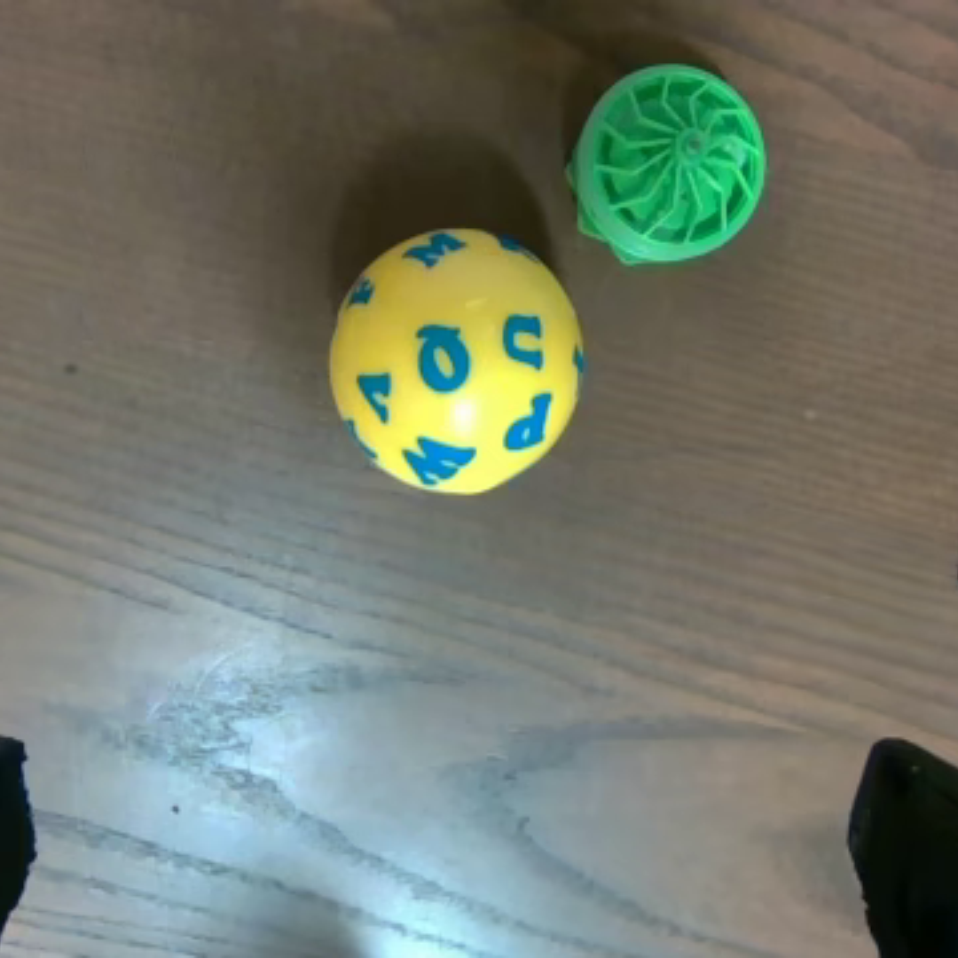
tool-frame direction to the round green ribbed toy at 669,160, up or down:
Up.
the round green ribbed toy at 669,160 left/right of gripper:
Right.
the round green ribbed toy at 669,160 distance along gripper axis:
0.170 m.
